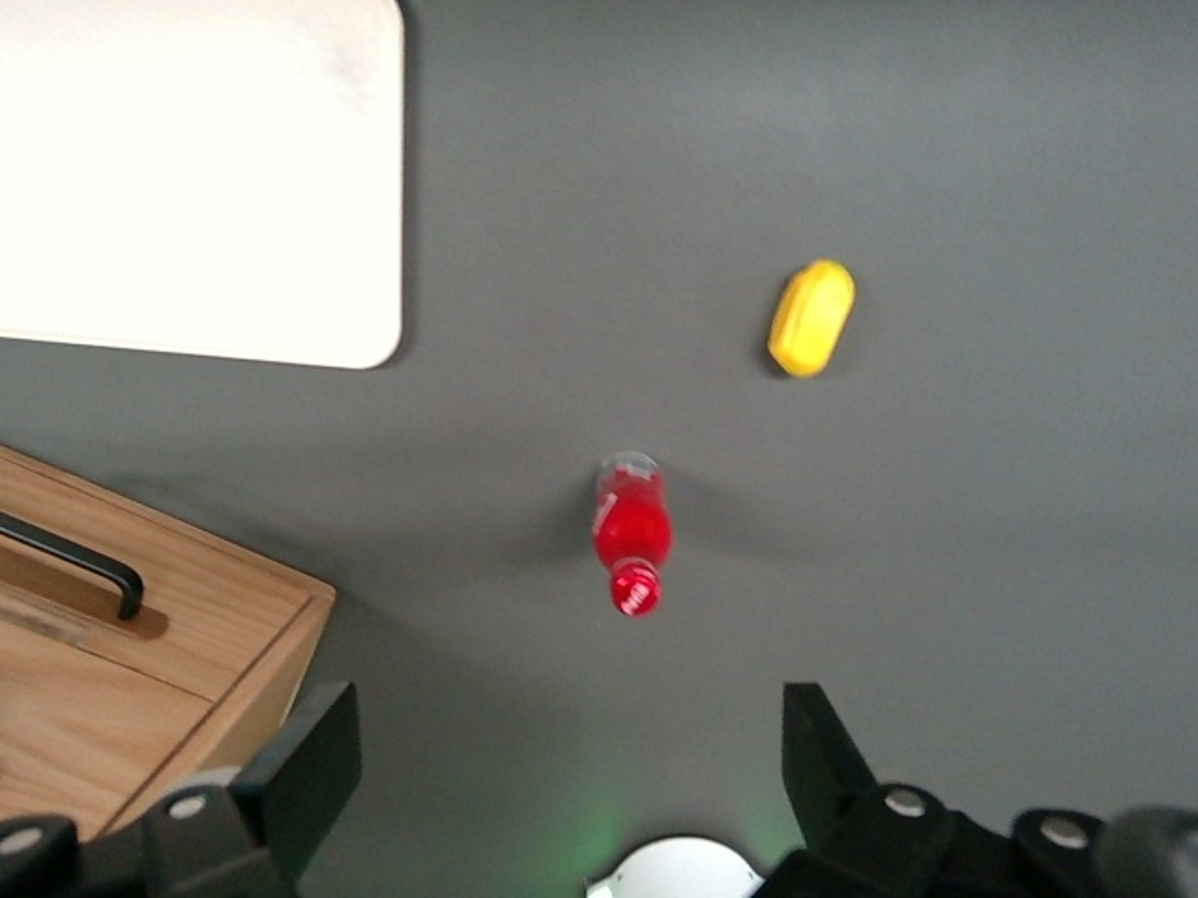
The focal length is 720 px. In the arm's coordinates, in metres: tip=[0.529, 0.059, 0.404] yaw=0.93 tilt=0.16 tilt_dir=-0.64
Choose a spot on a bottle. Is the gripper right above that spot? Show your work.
Bottle: at (631, 534)
Going straight down, the gripper lands at: (596, 367)
Error right in the picture ≈ 0.023 m
Error up in the picture ≈ -0.080 m
Picture right, in the arm's axes = (cos(yaw), sin(yaw)) = (cos(0.93), sin(0.93)) = (0.598, 0.802)
Picture up, in the arm's axes = (-sin(yaw), cos(yaw)) = (-0.802, 0.598)
Move = error right × picture right + error up × picture up = 0.023 × (0.598, 0.802) + (-0.080) × (-0.802, 0.598) = (0.078, -0.029) m
Goal = tip + move = (0.529, 0.059) + (0.078, -0.029) = (0.607, 0.030) m
Distance to move = √(0.078² + (-0.029)²) = 0.083 m
Lined up (within 0.02 m)? 0.083 ≥ 0.02, so no
